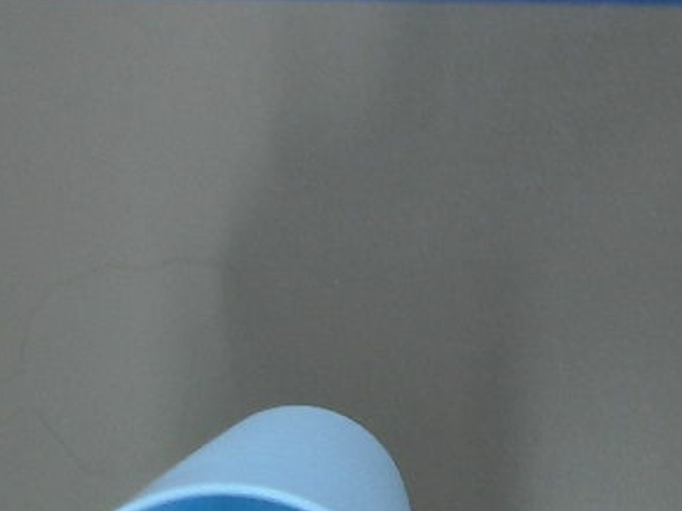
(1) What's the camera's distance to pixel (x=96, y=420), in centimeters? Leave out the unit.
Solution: 28.1
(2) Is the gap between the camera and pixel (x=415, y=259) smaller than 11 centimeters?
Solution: No
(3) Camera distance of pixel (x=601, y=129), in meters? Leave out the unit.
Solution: 0.243
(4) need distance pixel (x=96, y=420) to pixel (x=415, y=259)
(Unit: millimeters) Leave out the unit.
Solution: 122
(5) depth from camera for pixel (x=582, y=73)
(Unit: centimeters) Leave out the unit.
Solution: 24.2
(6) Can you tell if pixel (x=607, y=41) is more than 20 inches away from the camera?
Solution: No
